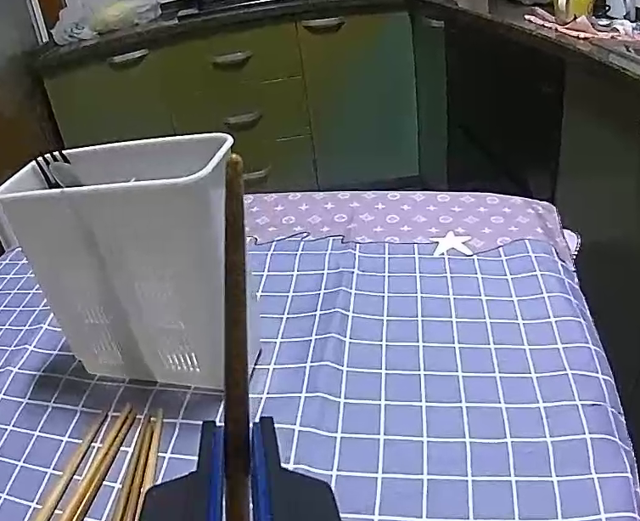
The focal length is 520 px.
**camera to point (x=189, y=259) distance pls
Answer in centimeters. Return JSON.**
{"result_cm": 27.3}

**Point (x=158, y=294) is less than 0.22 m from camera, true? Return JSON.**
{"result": false}

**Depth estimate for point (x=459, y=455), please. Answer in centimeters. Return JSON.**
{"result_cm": 28.3}

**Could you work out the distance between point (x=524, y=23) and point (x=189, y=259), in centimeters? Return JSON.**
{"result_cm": 107.2}

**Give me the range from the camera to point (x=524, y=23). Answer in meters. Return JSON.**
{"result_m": 1.028}

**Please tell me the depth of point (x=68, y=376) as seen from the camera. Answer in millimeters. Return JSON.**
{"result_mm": 360}

